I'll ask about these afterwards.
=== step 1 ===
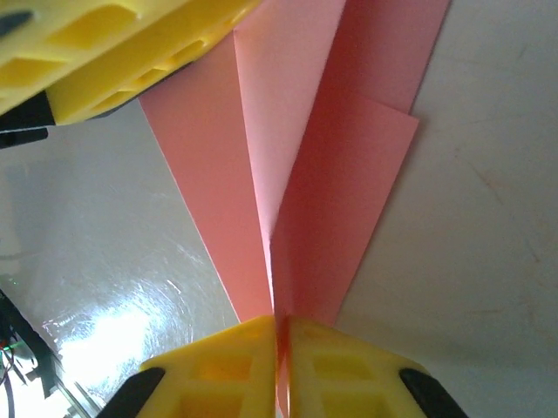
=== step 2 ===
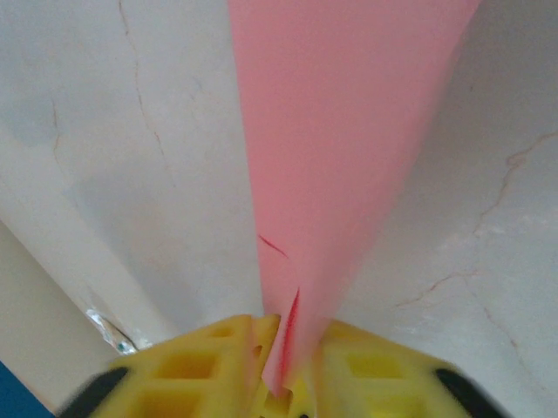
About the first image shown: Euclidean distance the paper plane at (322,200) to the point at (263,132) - 24 mm
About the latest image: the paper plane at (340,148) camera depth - 124 mm
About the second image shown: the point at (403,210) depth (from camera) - 125 mm
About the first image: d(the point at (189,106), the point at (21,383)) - 397 mm
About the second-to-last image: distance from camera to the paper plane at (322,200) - 85 mm
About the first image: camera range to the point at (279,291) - 97 mm
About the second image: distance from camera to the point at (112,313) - 484 mm
